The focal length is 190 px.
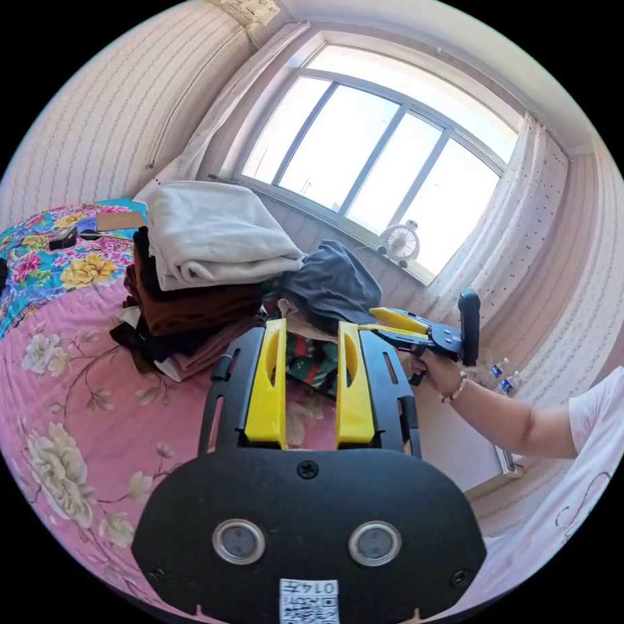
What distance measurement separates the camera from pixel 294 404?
15.48 inches

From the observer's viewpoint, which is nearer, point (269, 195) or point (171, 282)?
point (171, 282)

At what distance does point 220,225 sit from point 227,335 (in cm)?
21.4

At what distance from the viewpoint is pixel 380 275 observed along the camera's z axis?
47.82 inches

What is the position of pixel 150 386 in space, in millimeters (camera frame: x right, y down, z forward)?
(-303, 134, 263)

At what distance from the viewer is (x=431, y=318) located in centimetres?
106.4

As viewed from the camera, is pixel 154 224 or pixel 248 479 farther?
pixel 154 224

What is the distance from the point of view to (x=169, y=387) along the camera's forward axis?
0.29 meters

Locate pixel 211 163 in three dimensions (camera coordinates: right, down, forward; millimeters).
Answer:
(-819, -1210, 1156)

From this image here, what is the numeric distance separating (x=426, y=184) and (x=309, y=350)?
1447mm

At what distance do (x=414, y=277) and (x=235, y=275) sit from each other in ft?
3.80

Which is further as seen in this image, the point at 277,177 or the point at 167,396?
the point at 277,177

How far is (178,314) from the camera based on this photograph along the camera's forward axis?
25.1 cm

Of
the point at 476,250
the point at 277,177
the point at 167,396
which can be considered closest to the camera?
the point at 167,396

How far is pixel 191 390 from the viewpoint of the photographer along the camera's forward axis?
0.31m

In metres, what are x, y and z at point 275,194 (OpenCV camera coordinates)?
(-0.285, -0.902, 1.307)

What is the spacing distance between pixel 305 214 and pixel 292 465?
141.3cm

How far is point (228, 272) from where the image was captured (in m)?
0.26

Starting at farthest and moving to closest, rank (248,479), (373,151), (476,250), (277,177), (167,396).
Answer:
(277,177)
(373,151)
(476,250)
(167,396)
(248,479)

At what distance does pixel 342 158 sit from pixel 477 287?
1281 millimetres

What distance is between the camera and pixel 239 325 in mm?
398

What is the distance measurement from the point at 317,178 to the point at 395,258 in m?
0.84

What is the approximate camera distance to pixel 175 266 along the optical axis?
199 millimetres
